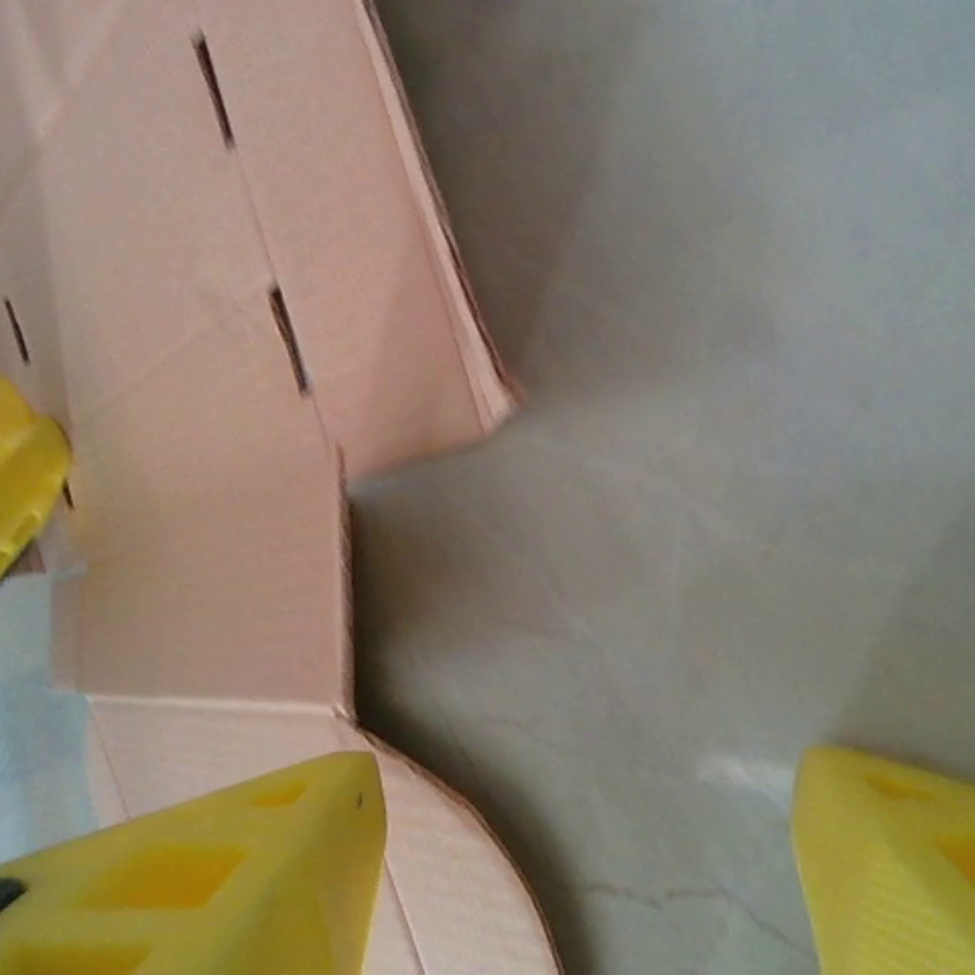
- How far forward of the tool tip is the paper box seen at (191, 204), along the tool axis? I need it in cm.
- About 10.0 cm.
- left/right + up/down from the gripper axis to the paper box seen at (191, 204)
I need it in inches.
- Left 3.1 in, then up 2.1 in.
